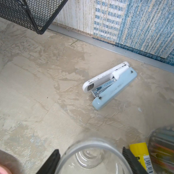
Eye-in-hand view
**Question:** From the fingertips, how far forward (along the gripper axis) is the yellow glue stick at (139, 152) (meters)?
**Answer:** 0.05 m

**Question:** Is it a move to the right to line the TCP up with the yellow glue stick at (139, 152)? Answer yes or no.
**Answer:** yes

